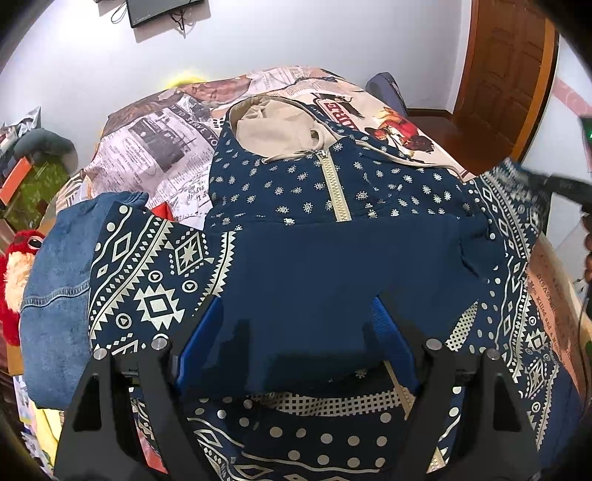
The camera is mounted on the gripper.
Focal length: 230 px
Question: the depth at the newspaper-print cover at (x=162, y=147), in inches?
Answer: 14.4

Question: From the camera, how far is the navy hooded jacket at (x=296, y=185), in inches?
Answer: 9.3

Question: Give me the range from the camera to the surface at (x=464, y=235). I need it in inches.
Answer: 8.2

Question: Which is farther away in this picture, the surface at (x=323, y=56) or the surface at (x=138, y=202)?
Answer: surface at (x=323, y=56)

Question: Which is closer to the camera if you compare the surface at (x=227, y=57) and the surface at (x=230, y=297)?
Answer: surface at (x=230, y=297)

Question: Camera-to-surface at (x=130, y=203) range, in inches?
Answer: 7.0

